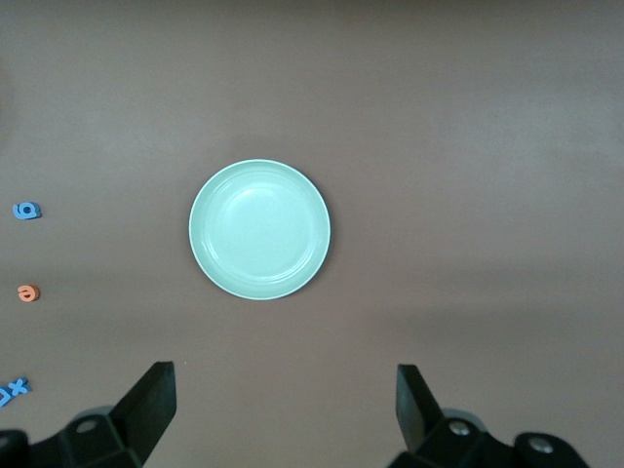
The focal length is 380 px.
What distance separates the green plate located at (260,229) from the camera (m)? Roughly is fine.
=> Close to 0.55 m.
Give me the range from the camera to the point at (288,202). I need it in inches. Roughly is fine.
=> Maybe 21 in.
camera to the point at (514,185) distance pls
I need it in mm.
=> Somewhere near 537 mm.
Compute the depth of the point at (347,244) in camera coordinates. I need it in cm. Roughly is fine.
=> Maybe 55 cm.
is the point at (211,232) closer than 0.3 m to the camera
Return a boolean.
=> false
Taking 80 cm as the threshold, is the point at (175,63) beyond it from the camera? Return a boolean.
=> false
